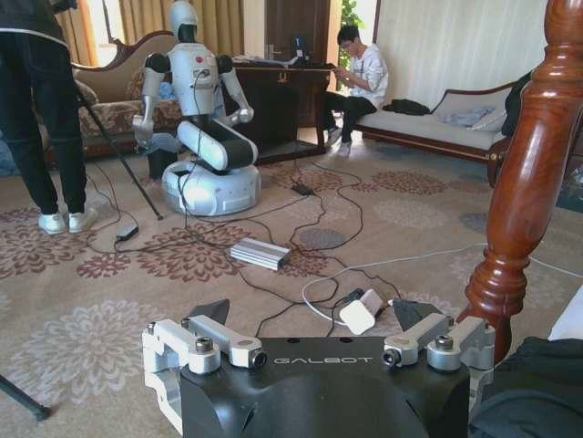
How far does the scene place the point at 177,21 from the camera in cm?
198.4

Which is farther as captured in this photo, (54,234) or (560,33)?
(54,234)

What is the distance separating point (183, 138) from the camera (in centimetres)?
209.5

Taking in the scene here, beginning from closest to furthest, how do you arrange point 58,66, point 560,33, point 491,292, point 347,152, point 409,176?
1. point 560,33
2. point 491,292
3. point 58,66
4. point 409,176
5. point 347,152

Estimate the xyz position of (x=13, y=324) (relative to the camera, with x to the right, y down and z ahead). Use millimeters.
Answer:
(-945, 339, 1199)

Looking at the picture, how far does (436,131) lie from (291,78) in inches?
51.47

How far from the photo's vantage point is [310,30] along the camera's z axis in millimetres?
4440

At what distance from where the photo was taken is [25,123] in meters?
1.52

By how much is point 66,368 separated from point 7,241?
102.3 centimetres

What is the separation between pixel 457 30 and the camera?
11.159ft

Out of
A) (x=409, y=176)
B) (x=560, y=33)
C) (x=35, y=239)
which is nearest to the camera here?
(x=560, y=33)

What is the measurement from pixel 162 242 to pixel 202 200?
34.3 cm

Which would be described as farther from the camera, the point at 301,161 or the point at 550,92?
the point at 301,161

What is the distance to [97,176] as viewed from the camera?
8.681 feet

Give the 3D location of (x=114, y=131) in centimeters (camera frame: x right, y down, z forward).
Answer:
(-145.6, -74.6, 289.8)

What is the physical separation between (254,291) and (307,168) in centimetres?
182.0

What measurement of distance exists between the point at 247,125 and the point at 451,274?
198.4cm

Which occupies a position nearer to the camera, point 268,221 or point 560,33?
point 560,33

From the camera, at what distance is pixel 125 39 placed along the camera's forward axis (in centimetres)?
394.7

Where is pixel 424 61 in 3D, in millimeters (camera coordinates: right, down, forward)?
(1361, -1680, 3700)

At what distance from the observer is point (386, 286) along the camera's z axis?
1.51 m

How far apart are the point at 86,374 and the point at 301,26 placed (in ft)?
14.50

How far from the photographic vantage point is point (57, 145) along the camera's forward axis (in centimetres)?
162.1
